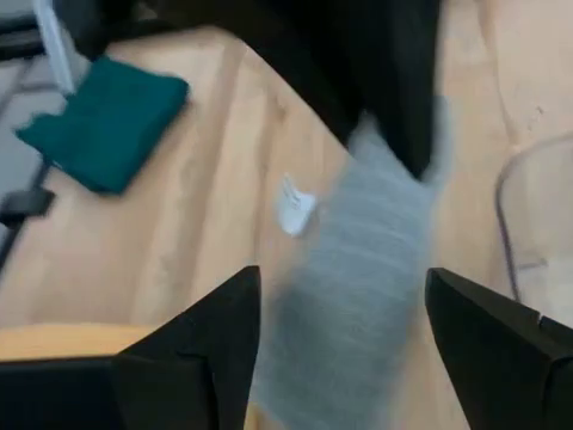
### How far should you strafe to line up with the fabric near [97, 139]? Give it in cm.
Around 20.8 centimetres left.

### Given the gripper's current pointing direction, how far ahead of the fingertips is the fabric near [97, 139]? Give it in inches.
Still 10.2 inches.

